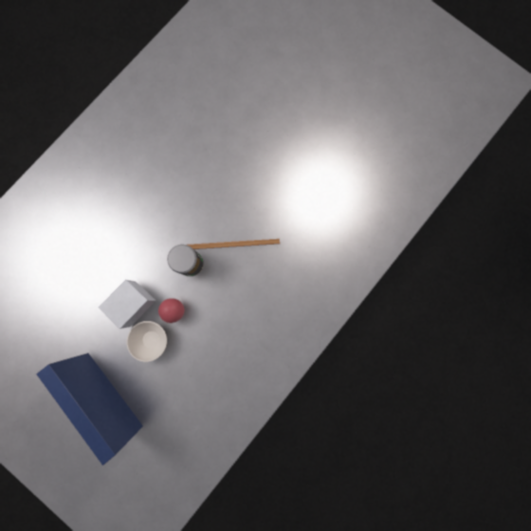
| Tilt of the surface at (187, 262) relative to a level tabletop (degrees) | 1 |
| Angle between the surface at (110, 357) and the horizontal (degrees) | 0 |
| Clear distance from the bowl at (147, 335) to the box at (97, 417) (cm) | 10.2 |
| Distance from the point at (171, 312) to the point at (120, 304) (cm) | 12.9 |
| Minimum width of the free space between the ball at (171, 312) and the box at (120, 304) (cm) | 2.6 |
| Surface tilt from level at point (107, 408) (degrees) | 90 |
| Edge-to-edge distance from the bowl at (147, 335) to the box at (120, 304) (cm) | 1.5 |
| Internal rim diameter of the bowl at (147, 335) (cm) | 9.9 |
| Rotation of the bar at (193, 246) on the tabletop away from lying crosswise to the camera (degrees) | 4 |
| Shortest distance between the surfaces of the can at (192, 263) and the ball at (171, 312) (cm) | 6.6 |
